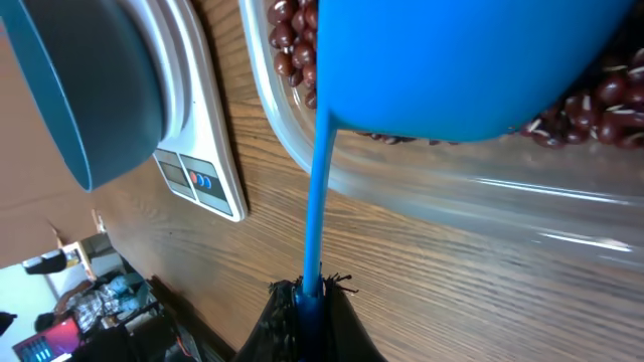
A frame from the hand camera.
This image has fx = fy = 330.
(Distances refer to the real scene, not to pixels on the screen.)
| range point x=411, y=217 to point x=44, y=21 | 9 inches. |
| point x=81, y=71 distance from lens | 8 inches. |
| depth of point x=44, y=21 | 7 inches. |
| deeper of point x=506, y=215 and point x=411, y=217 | Point x=411, y=217. |
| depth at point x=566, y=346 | 6 inches. |
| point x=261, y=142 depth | 10 inches. |
